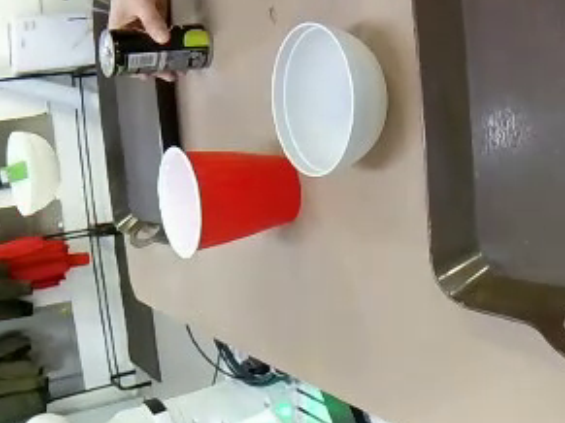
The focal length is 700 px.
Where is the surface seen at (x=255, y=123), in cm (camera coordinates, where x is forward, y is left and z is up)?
(69.8, 2.7, 8.8)

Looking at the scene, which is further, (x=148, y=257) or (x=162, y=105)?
(x=148, y=257)

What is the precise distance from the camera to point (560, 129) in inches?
14.39

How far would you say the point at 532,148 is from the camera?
0.39m

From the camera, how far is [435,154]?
43.3cm

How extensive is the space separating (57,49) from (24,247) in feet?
3.87

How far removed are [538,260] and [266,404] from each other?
72.6 cm

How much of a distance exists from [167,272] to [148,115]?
0.23 metres

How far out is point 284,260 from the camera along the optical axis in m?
0.68

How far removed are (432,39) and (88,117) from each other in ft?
12.65

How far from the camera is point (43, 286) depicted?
4.06m

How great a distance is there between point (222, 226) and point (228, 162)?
56 mm

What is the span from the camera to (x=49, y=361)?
409.7 centimetres

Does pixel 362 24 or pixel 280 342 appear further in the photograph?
pixel 280 342

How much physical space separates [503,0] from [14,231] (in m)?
4.05

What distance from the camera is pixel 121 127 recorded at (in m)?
1.07

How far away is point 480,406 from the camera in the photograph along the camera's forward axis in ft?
1.49

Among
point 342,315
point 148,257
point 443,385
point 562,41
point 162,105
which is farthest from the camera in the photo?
point 148,257

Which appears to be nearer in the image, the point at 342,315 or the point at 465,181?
the point at 465,181

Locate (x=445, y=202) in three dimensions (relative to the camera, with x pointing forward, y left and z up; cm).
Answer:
(43.4, -10.2, 0.7)

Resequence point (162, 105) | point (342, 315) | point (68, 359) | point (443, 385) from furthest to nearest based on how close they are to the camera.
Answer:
point (68, 359)
point (162, 105)
point (342, 315)
point (443, 385)

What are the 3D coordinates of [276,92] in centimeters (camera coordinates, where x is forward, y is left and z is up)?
(55.3, 0.5, 9.5)

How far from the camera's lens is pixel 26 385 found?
4.00m
